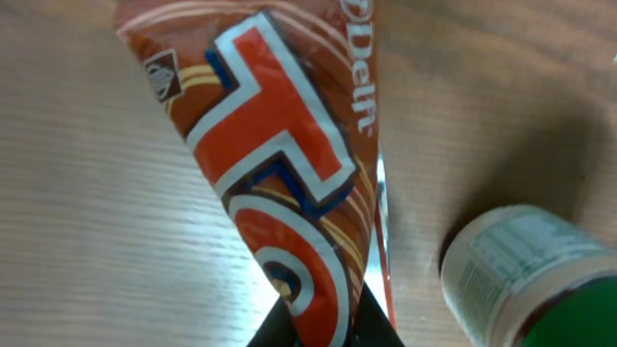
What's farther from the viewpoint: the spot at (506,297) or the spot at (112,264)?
the spot at (112,264)
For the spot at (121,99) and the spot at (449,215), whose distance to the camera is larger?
the spot at (449,215)
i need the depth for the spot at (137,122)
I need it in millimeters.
roughly 150 mm
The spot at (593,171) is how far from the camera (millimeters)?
roughly 171 mm
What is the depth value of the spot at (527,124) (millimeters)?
roughly 161 mm
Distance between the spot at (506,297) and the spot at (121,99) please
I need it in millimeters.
roughly 164 mm
